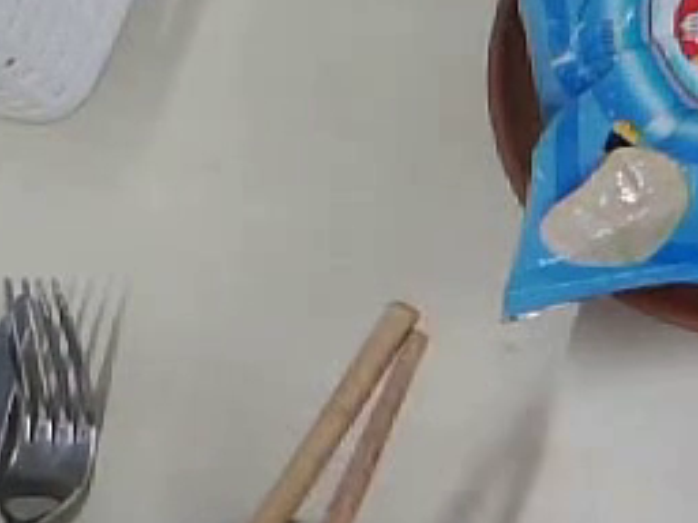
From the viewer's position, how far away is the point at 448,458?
13.20 inches

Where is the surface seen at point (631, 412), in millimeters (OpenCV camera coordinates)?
(68, 37, 320)

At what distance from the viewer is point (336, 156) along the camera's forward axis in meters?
0.377

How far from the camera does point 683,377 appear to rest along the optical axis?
0.317 metres

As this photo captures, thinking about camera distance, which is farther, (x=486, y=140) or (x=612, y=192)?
(x=486, y=140)

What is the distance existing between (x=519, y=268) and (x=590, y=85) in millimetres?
44

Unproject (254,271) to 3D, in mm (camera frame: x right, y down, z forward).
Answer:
(-25, 3, 376)

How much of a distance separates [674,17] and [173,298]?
16.2 centimetres

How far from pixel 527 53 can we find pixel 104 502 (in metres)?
0.165

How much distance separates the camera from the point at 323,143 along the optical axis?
38.0 centimetres

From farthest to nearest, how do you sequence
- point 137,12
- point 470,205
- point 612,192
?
1. point 137,12
2. point 470,205
3. point 612,192

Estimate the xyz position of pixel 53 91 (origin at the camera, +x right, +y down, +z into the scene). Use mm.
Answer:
(-83, -48, 405)

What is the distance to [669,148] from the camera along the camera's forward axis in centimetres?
28.9

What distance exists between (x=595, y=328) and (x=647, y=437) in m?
0.031

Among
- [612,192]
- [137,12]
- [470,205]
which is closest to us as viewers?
[612,192]

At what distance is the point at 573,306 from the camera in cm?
33.5

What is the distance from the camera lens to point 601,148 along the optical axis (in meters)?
0.296

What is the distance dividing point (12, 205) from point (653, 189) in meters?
0.208

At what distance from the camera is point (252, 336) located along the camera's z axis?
1.213 ft

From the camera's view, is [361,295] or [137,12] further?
[137,12]

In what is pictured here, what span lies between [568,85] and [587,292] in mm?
48

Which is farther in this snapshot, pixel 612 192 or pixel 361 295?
pixel 361 295

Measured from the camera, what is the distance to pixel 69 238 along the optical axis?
404 mm
